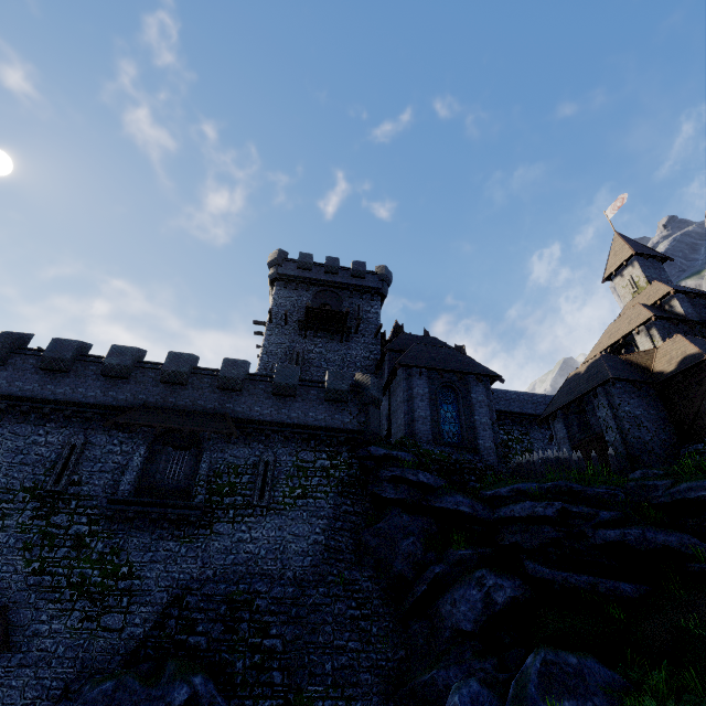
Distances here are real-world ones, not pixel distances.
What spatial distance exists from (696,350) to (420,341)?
54.0 feet

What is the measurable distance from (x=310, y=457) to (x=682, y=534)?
1540cm

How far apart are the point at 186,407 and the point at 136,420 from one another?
7.77 feet

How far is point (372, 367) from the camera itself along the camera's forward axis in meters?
29.0

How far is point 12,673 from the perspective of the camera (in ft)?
42.9

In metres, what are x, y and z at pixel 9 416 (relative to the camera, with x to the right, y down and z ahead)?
(-17.11, 3.16, 17.58)

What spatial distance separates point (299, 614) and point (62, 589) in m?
9.80

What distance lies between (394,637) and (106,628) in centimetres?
1169

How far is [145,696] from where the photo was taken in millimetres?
11602

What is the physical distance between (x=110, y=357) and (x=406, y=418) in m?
16.7

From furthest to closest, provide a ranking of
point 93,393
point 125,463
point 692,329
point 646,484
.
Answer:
1. point 692,329
2. point 93,393
3. point 125,463
4. point 646,484

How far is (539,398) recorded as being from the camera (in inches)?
1492

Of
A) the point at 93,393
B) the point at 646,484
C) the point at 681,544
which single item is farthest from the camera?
the point at 93,393

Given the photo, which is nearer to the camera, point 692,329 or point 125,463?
point 125,463

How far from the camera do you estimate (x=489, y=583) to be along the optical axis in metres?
13.5

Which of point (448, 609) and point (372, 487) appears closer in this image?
point (448, 609)

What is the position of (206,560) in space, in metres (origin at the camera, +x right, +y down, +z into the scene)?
(-6.56, 9.33, 15.84)

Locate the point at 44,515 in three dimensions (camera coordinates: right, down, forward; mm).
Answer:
(-13736, 7249, 15727)

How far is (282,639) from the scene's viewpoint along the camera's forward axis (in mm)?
14430

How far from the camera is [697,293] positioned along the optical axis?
1066 inches

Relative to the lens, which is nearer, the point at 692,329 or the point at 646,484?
the point at 646,484

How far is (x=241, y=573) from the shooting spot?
15.8 meters

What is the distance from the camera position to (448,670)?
12.5 metres
